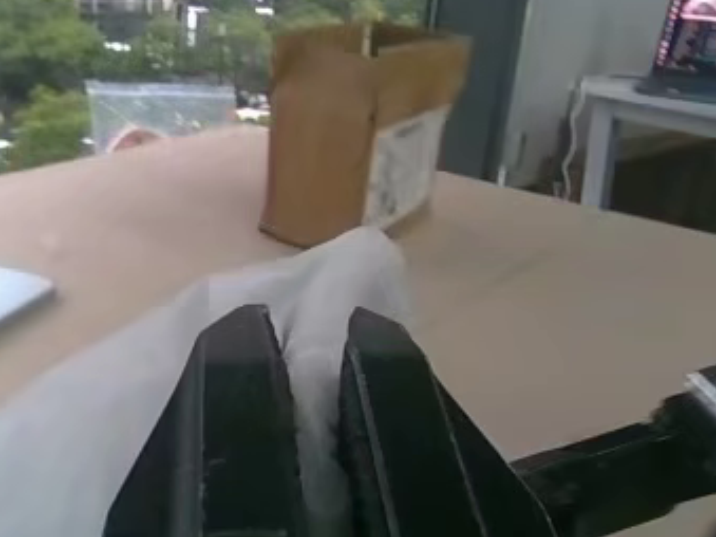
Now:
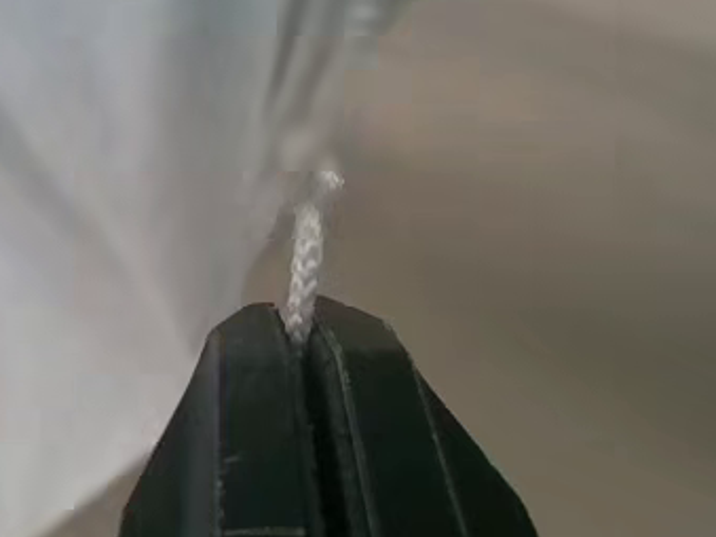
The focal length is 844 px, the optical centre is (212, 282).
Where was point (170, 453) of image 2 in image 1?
on the gripper
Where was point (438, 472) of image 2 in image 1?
on the gripper
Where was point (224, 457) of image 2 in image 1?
on the gripper
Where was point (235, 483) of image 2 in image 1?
on the gripper
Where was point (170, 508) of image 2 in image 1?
on the gripper
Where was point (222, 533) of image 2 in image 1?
on the gripper
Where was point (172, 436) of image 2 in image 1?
on the gripper
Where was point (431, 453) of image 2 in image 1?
on the gripper
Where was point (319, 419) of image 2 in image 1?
on the gripper
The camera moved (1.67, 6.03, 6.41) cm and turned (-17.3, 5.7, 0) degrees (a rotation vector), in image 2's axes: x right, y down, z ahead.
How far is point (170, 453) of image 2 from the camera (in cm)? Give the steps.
In image 1: it moves with the camera, so can't triangulate
Estimated depth ≈ 6.9 cm
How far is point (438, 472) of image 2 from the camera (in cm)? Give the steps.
In image 1: it moves with the camera, so can't triangulate
Estimated depth ≈ 6.5 cm
